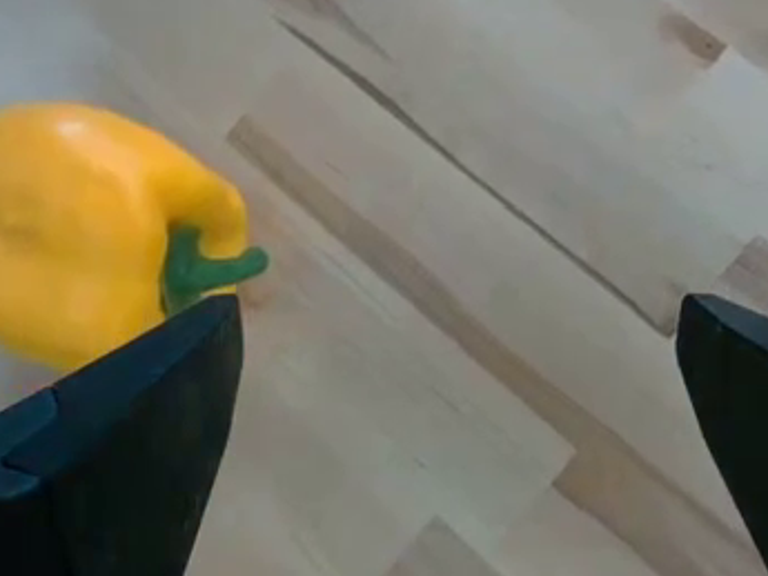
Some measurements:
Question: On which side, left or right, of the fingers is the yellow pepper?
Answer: With the gripper as reference, the yellow pepper sits to the left.

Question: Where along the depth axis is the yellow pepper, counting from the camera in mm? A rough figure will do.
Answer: The yellow pepper sits 177 millimetres from the camera.

